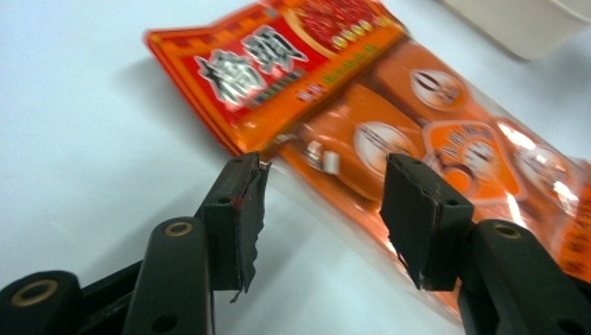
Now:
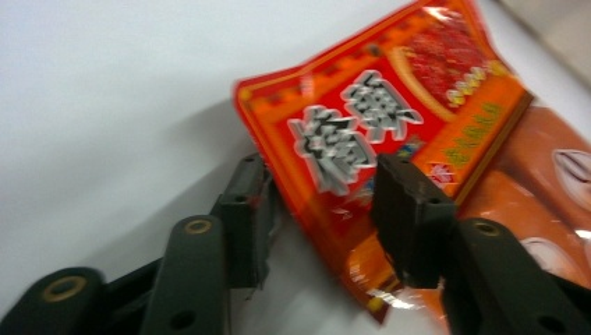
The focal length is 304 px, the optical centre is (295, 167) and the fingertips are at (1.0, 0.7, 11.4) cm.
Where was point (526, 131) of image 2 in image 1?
[392, 60]
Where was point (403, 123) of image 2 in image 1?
[291, 60]
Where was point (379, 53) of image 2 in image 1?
[276, 14]
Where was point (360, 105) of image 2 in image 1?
[256, 49]
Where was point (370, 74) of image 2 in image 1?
[266, 28]
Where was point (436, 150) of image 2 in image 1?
[317, 76]
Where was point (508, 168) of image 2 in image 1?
[370, 84]
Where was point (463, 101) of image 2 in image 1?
[346, 44]
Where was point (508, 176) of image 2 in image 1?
[369, 89]
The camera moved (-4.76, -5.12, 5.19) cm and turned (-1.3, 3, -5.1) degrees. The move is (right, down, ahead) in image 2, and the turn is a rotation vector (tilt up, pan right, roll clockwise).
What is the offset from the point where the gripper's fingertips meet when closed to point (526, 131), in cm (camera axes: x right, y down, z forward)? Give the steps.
Same point in image 1: (392, 60)
Lens distortion: small
Without the rotation = (392, 60) rotated by (1.3, -3, 5.1) degrees = (385, 62)
Disparity in x = 385 - 526 = -141 px
Pixels from centre = 385 - 295 = 90 px
Depth = (focal length * move right - pixels from centre * move ahead) / disparity = (304 * (-4.76) - 90 * 5.19) / (-141) = (-1447.04 - 467.1) / (-141) = -1914.14 / (-141) = 13.6 cm
Right of the camera = (x - centre x) * depth / focal length = (526 - 295) * 13.6 / 304 = 10.3 cm
Down from the camera = (y - centre y) * depth / focal length = (131 - 167) * 13.6 / 304 = -1.6 cm
Offset = (right, down, depth) - fingertips = (10.3, -1.6, 13.6) - (1.0, 0.7, 11.4) = (9.3, -2.3, 2.2) cm
Between the fingers? no
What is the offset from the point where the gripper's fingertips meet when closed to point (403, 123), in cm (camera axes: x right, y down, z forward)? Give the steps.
Same point in image 1: (291, 60)
Lens distortion: small
Without the rotation = (291, 60) rotated by (1.3, -3, 5.1) degrees = (285, 51)
Disparity in x = 285 - 403 = -118 px
Pixels from centre = 285 - 295 = -10 px
Depth = (focal length * move right - pixels from centre * move ahead) / disparity = (304 * (-4.76) - (-10) * 5.19) / (-118) = (-1447.04 - (-51.9)) / (-118) = -1395.14 / (-118) = 11.8 cm
Right of the camera = (x - centre x) * depth / focal length = (403 - 295) * 11.8 / 304 = 4.2 cm
Down from the camera = (y - centre y) * depth / focal length = (123 - 167) * 11.8 / 304 = -1.7 cm
Offset = (right, down, depth) - fingertips = (4.2, -1.7, 11.8) - (1.0, 0.7, 11.4) = (3.2, -2.4, 0.4) cm
Between the fingers? no
